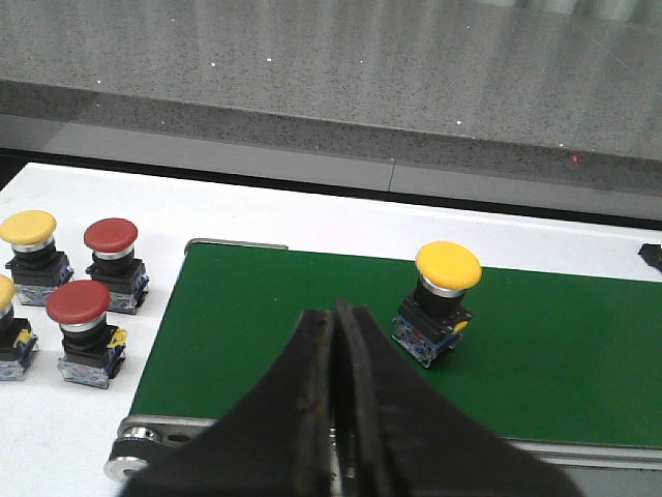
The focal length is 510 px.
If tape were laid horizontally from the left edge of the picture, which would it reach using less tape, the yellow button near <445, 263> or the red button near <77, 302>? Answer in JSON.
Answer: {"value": "the red button"}
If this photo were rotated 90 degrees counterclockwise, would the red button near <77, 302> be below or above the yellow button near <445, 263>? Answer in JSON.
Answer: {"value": "below"}
